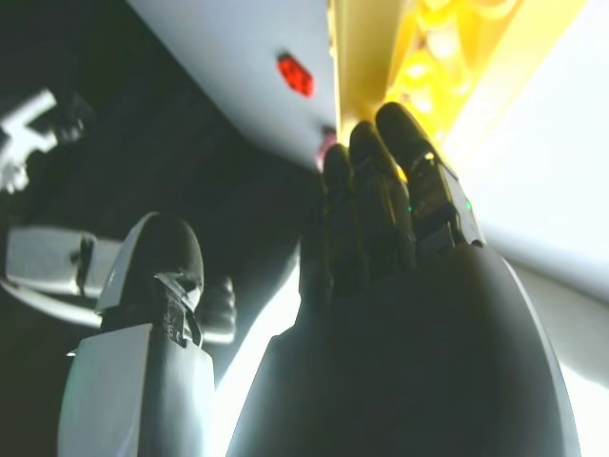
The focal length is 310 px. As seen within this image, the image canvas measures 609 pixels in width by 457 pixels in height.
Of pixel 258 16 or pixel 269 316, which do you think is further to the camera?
pixel 269 316

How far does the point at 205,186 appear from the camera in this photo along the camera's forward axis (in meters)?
0.689

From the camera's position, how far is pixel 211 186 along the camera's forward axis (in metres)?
0.692

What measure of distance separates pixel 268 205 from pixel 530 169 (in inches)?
19.36

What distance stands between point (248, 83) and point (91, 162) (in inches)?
15.59

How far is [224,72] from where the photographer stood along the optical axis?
0.485 metres

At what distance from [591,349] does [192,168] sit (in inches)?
28.77

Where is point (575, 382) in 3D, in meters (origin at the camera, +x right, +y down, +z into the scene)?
(0.274, 0.157, 0.328)

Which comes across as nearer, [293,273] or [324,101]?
[324,101]

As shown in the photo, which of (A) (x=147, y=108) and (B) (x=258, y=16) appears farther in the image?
(A) (x=147, y=108)

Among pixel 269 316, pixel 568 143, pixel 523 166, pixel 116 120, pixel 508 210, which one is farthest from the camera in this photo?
pixel 116 120

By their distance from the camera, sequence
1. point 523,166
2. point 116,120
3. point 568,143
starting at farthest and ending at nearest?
point 116,120
point 523,166
point 568,143

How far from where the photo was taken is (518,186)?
10.35 inches

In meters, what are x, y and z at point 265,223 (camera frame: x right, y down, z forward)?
(-0.113, -0.028, 0.617)

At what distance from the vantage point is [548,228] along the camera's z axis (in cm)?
28.7

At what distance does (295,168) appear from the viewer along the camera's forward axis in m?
0.646

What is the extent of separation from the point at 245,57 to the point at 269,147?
253mm

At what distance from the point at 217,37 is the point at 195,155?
12.62 inches

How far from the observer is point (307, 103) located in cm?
38.5

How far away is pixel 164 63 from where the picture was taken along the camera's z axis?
2.022ft

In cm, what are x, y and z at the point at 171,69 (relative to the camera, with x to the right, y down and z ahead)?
(-30.7, -34.1, 62.6)

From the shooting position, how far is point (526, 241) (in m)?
0.329

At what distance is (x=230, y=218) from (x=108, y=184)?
252 mm
